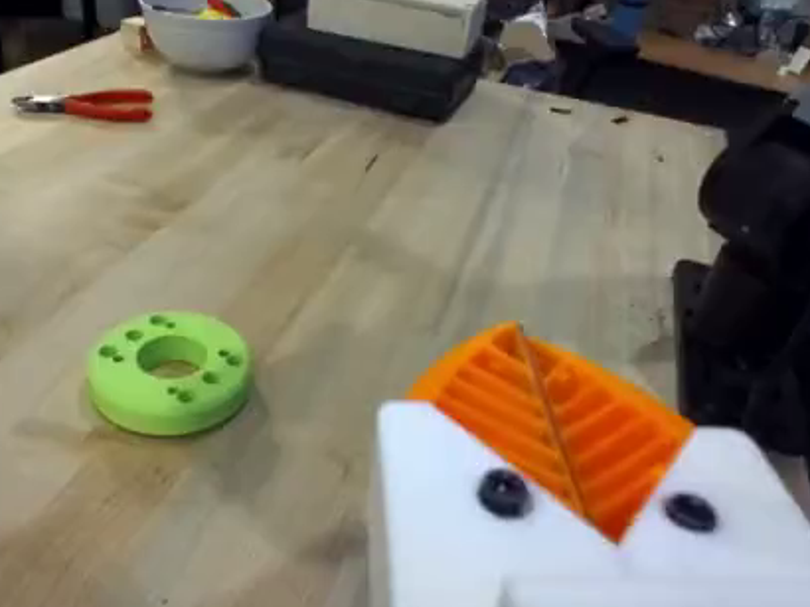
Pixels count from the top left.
I need the width of the green disc.
[1] 5.3 cm
[2] 8.5 cm
[3] 21.8 cm
[4] 13.6 cm

[2] 8.5 cm

